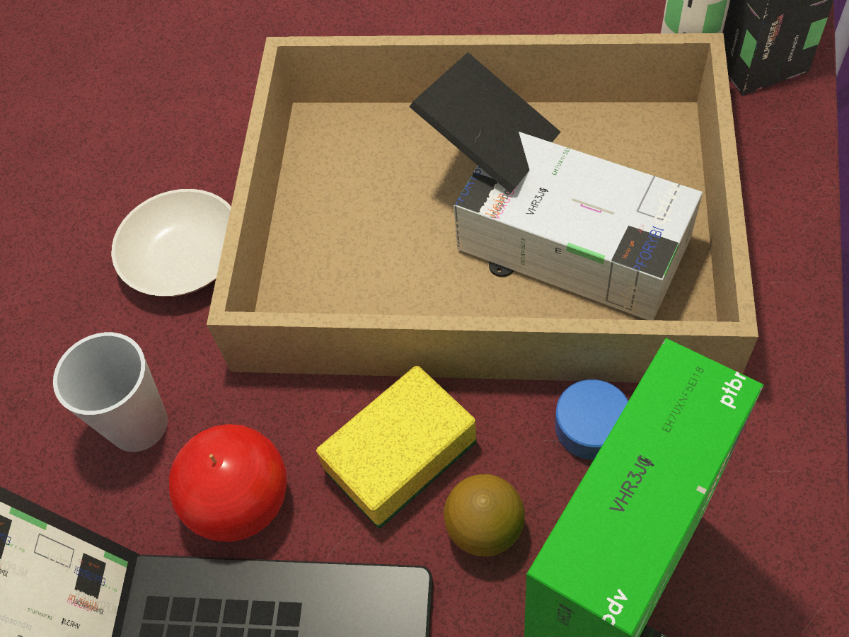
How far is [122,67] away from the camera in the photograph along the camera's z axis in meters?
1.000

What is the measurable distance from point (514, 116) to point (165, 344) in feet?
1.138

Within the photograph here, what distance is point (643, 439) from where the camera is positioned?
0.531 m

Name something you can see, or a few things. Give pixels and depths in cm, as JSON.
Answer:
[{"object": "box", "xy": [639, 500], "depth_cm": 51.4}, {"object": "cup", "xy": [106, 383], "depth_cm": 77.2}]

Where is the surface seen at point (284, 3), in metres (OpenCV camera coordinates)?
(-0.144, -0.324, 1.030)

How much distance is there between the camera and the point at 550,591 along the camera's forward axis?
0.499 metres

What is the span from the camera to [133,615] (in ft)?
2.305

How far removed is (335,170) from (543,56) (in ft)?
0.690

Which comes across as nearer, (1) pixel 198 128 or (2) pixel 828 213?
(2) pixel 828 213

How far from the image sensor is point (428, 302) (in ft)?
2.714

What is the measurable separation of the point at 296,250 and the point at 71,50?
1.187 feet

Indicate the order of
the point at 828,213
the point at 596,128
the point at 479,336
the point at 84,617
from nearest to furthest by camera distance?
1. the point at 84,617
2. the point at 479,336
3. the point at 828,213
4. the point at 596,128

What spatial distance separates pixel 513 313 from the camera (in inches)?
32.10

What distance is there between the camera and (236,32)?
3.326 feet

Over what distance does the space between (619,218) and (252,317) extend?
291 millimetres

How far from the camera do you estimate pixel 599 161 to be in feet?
2.645

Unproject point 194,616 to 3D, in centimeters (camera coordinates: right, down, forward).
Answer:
(-16.0, 20.7, 69.9)

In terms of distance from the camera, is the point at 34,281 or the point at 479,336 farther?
the point at 34,281
